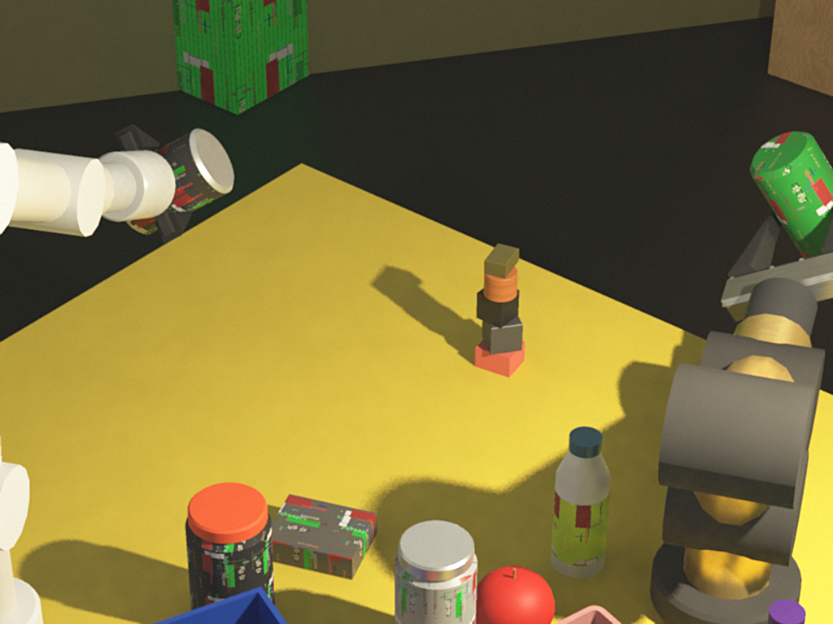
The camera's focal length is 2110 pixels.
How far do you reckon the box at x=322, y=535 is from the jar at x=435, y=575, in m? Round it. Number only.
0.2

Report the depth value at the block at x=501, y=261. [m] Round it. Number only.
2.1

Say the depth of the cube at x=496, y=309. [m] Round it. Number only.
2.2

depth from camera for the jar at x=435, y=575
[m] Round it. Number only.
1.8

